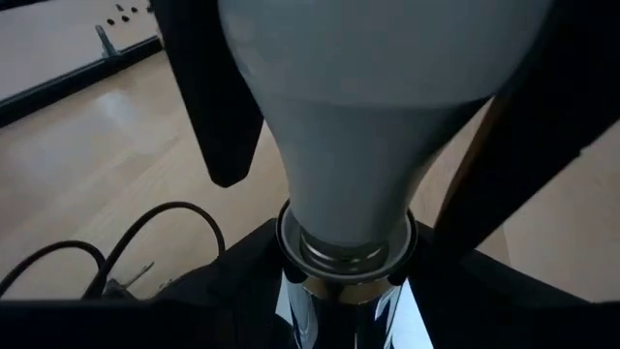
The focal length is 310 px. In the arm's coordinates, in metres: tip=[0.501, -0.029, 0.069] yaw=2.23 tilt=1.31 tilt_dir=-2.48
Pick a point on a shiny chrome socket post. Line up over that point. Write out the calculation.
Shiny chrome socket post: pixel (343, 290)
Spot straight below the gripper: (336, 333)
Gap right in the picture: about -0.001 m
Gap up in the picture: about -0.028 m (measured in the arm's xy plane; from this camera angle, the point appears above the landing spot)
Picture right, in the arm's axes = (cos(yaw), sin(yaw)) = (cos(2.23), sin(2.23)) = (-0.612, 0.790)
Picture up, in the arm's axes = (-sin(yaw), cos(yaw)) = (-0.790, -0.612)
Move = gap right * picture right + gap up * picture up = -0.001 * (-0.612, 0.790) + (-0.028) * (-0.790, -0.612) = (0.023, 0.016) m
Goal = tip + move = (0.501, -0.029) + (0.023, 0.016) = (0.524, -0.013) m
Distance to move = sqrt(0.023^2 + 0.016^2) = 0.028 m
Already lined up (within 0.02 m)? 0.028 >= 0.02, so no
